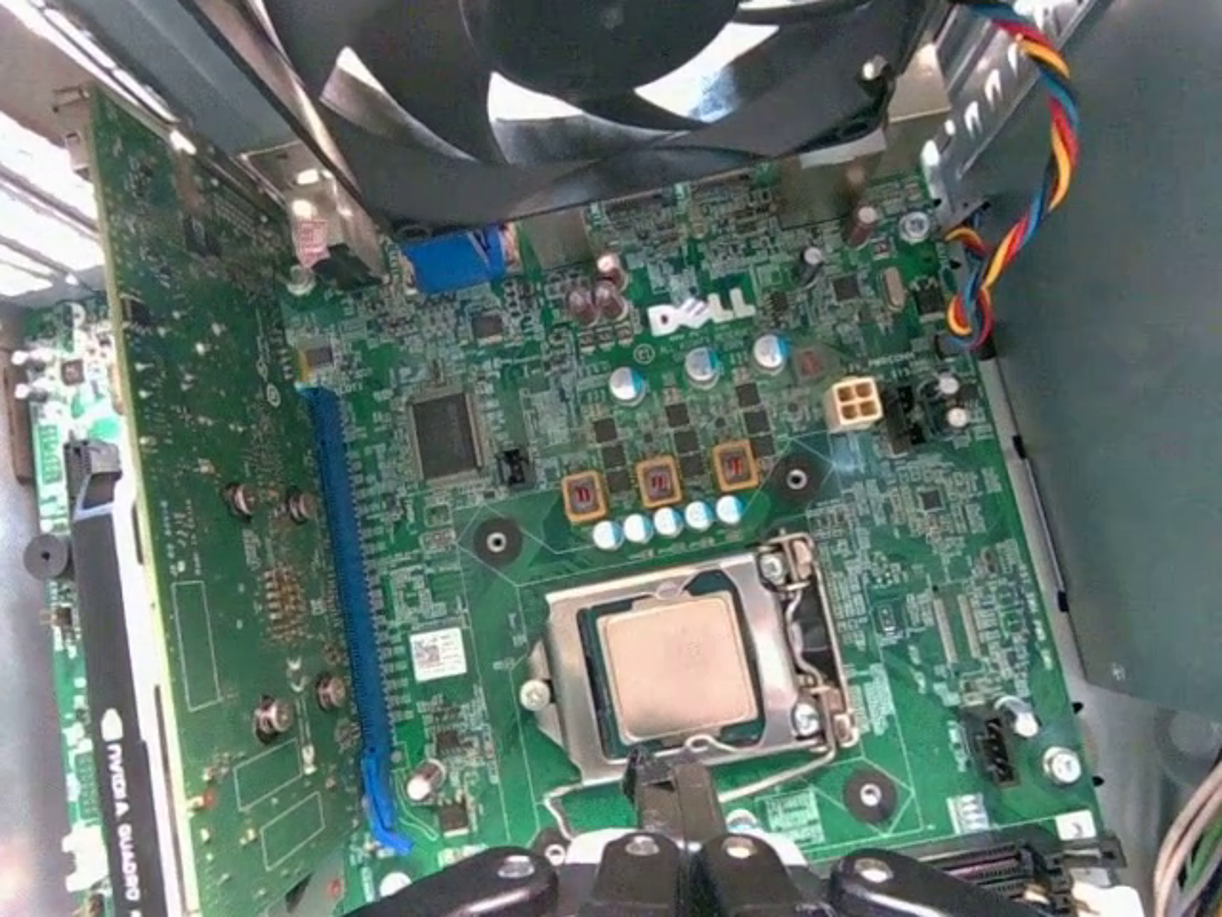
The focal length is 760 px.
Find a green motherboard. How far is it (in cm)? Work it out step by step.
Location: (499, 438)
Opposite edges: (44, 523), (991, 421)
Size in the image = sqrt((991 - 44)^2 + (523 - 421)^2) = 952 px
True size ≈ 24.3 cm
Distance from the camera = focal length * true size / size in the image = 760 * 24.3 / 952 = 19.4 cm
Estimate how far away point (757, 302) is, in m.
0.190
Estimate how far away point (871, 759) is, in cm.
17.5
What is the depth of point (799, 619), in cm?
17.8
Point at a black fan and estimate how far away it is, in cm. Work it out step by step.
Location: (430, 161)
Opposite edges: (321, 115), (883, 115)
Size in the image = 883 - 321 = 562 px
True size ≈ 9.4 cm
Distance from the camera = focal length * true size / size in the image = 760 * 9.4 / 562 = 12.7 cm
